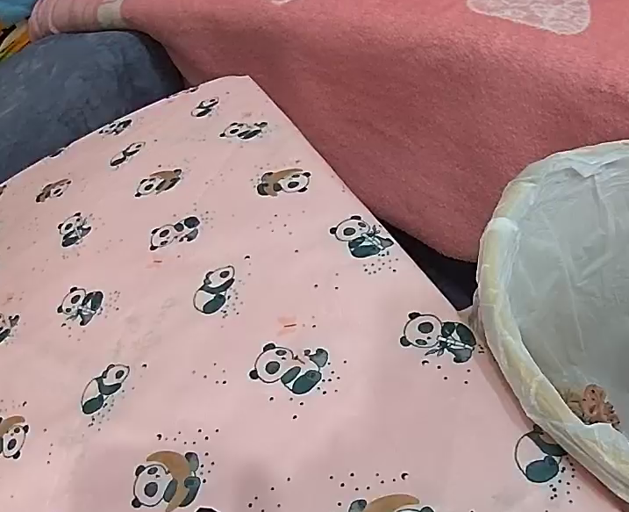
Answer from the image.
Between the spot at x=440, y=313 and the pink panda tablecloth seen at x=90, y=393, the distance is 18.4 centimetres.
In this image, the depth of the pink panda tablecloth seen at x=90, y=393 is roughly 26.1 centimetres.
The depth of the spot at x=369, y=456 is 20.5 centimetres.
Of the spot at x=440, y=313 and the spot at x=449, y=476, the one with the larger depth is the spot at x=440, y=313.
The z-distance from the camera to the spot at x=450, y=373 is 22.3 centimetres.
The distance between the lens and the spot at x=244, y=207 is 33.7 centimetres.
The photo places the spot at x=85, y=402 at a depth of 25.8 centimetres.
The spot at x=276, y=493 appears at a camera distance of 20.2 centimetres.
